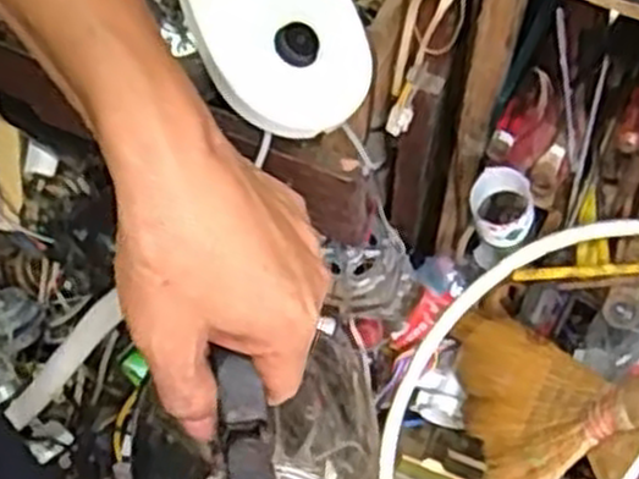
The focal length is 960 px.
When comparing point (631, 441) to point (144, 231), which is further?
point (631, 441)

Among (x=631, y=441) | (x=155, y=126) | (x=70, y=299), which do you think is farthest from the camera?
(x=70, y=299)

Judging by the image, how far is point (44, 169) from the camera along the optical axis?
1.316 metres

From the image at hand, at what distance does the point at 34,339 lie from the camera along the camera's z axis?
1.434m

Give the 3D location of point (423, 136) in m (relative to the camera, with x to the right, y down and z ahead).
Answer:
(0.118, -0.116, 1.092)

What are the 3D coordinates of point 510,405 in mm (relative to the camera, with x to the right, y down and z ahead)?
(213, 185, 1056)

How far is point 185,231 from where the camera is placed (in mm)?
366

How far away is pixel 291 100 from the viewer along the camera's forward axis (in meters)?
0.832

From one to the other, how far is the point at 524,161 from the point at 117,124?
751mm

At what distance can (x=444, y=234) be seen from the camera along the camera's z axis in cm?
118.9

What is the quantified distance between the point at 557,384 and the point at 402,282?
241 mm

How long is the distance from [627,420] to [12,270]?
0.945 m

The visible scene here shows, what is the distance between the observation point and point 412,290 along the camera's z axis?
3.885 ft

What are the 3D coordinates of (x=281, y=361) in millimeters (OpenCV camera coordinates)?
(-16, 51, 400)

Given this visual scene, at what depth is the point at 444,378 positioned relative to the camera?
1168 millimetres

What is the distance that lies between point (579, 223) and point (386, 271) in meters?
0.234

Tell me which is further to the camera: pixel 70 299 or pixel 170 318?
pixel 70 299

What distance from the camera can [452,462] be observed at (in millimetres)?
1148

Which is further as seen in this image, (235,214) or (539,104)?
(539,104)

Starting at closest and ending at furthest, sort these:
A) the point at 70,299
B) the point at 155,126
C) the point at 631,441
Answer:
the point at 155,126
the point at 631,441
the point at 70,299

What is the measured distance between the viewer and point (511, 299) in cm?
119.6

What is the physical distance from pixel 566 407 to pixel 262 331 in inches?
27.43

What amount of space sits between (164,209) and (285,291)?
5.8cm
